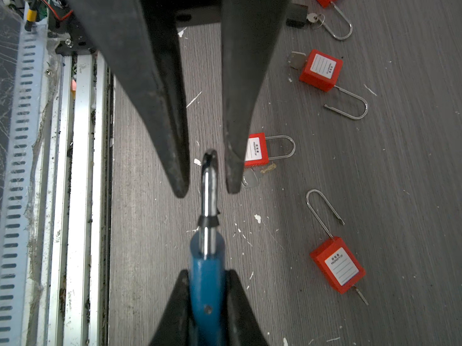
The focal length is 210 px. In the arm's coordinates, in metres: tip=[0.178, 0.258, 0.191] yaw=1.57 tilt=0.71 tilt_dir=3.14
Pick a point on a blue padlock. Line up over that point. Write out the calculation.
Blue padlock: at (206, 282)
Spot straight below the gripper: (205, 237)
Offset right in the picture ~ 0.000 m
Offset up in the picture ~ 0.006 m (measured parallel to the ground, though from here the point appears below the landing spot)
Picture right, in the arm's axes = (cos(yaw), sin(yaw)) = (cos(1.57), sin(1.57)) = (0.001, 1.000)
Picture up, in the arm's axes = (-sin(yaw), cos(yaw)) = (-1.000, 0.001)
Move = offset right * picture right + offset up * picture up = 0.000 * (0.001, 1.000) + 0.006 * (-1.000, 0.001) = (-0.006, 0.000) m
New position = tip + move = (0.178, 0.258) + (-0.006, 0.000) = (0.172, 0.258) m
Length of the move = sqrt((-0.006)**2 + 0.000**2) = 0.006 m
Lined up before moving (within 0.02 m)? 0.006 < 0.02, so yes
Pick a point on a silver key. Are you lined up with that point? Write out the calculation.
Silver key: at (251, 177)
Spot straight below the gripper: (205, 237)
Offset right in the picture ~ 0.061 m
Offset up in the picture ~ 0.071 m
Picture right, in the arm's axes = (cos(yaw), sin(yaw)) = (cos(1.57), sin(1.57)) = (0.001, 1.000)
Picture up, in the arm's axes = (-sin(yaw), cos(yaw)) = (-1.000, 0.001)
Move = offset right * picture right + offset up * picture up = 0.061 * (0.001, 1.000) + 0.071 * (-1.000, 0.001) = (-0.071, 0.061) m
New position = tip + move = (0.178, 0.258) + (-0.071, 0.061) = (0.107, 0.319) m
Length of the move = sqrt((-0.071)**2 + 0.061**2) = 0.094 m
Lined up (within 0.02 m)? 0.094 >= 0.02, so no
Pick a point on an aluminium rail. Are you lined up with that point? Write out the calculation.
Aluminium rail: at (75, 197)
Spot straight below the gripper: (205, 237)
Offset right in the picture ~ -0.171 m
Offset up in the picture ~ 0.048 m
Picture right, in the arm's axes = (cos(yaw), sin(yaw)) = (cos(1.57), sin(1.57)) = (0.001, 1.000)
Picture up, in the arm's axes = (-sin(yaw), cos(yaw)) = (-1.000, 0.001)
Move = offset right * picture right + offset up * picture up = -0.171 * (0.001, 1.000) + 0.048 * (-1.000, 0.001) = (-0.048, -0.171) m
New position = tip + move = (0.178, 0.258) + (-0.048, -0.171) = (0.130, 0.087) m
Length of the move = sqrt((-0.048)**2 + (-0.171)**2) = 0.178 m
Lined up (within 0.02 m)? 0.178 >= 0.02, so no
